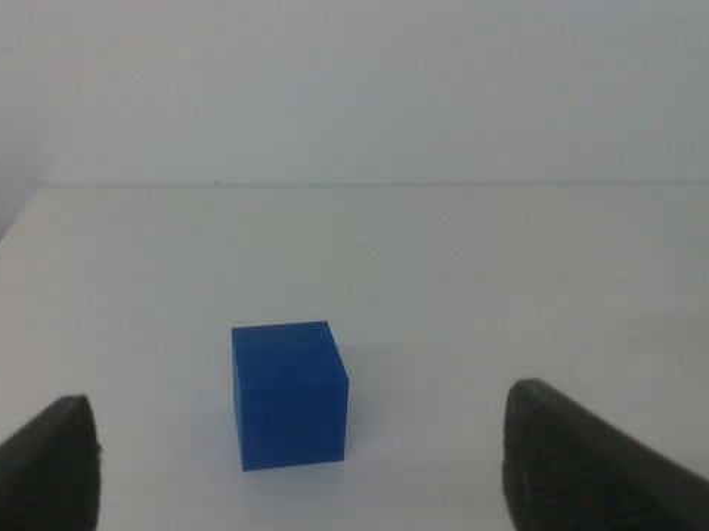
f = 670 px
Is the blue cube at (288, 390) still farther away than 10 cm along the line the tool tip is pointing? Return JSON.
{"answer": true}
